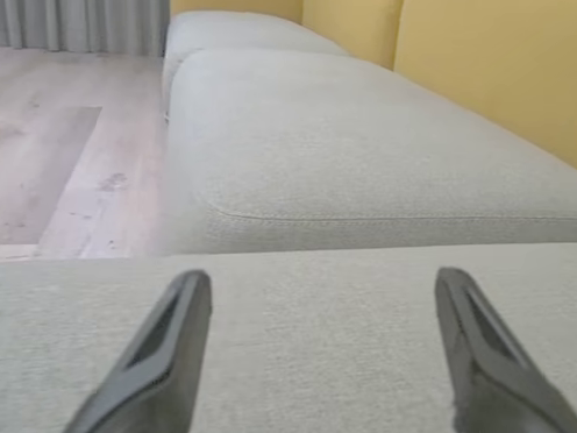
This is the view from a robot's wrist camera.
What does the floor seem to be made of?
The floor looks like it's made of wood or wood-look planks.

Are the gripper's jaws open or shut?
The gripper's jaws are open.

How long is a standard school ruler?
About 30 cm (12 inches).

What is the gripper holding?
Nothing.

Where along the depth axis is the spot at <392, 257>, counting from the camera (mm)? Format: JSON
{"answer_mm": 406}

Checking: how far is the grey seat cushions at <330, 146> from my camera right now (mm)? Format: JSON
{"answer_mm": 681}

